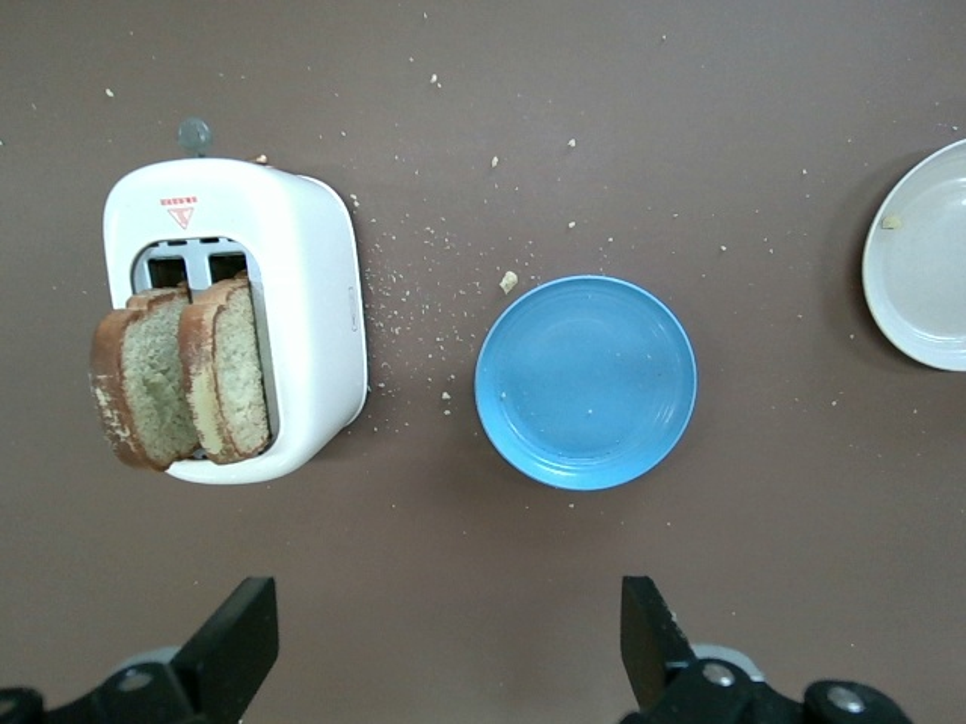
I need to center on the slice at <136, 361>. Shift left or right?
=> Left
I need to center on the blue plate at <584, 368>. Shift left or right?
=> Right
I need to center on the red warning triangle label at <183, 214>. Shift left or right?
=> Left
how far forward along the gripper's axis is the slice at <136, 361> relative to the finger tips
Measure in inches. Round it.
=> 7 inches
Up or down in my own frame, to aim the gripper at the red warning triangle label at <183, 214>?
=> Up
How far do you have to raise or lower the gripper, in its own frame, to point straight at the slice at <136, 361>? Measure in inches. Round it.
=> Up: 2 inches
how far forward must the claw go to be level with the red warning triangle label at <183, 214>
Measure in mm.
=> 218 millimetres
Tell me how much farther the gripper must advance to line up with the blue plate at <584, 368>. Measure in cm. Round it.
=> 38 centimetres
